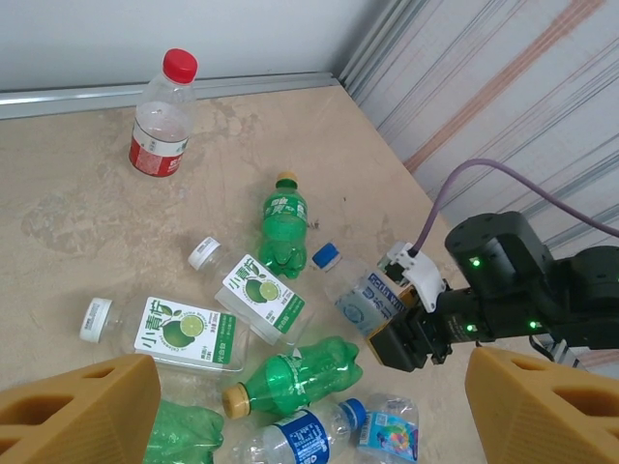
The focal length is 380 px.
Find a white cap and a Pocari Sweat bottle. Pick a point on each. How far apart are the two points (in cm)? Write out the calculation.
White cap: pixel (100, 306), depth ≈ 34.6 cm
Pocari Sweat bottle: pixel (360, 292), depth ≈ 45.6 cm
Offset in the image plane ≈ 25.6 cm
Depth offset = 45.6 − 34.6 = 11.0 cm
Straight-line distance = √(offset in the image plane² + depth offset²) = √(25.6² + 11.0²) = 27.9 cm
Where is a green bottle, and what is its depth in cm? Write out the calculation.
Location: (288, 382)
Edges: (283, 355), (300, 406)
Size in the image = √((300 − 283)² + (406 − 355)²) = 54 px
True size ≈ 5.4 cm
Depth = focal length × true size / size in the image = 380 × 5.4 / 54 = 38.0 cm
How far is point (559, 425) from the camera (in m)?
0.061
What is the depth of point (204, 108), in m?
0.602
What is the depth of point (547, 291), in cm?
32.8
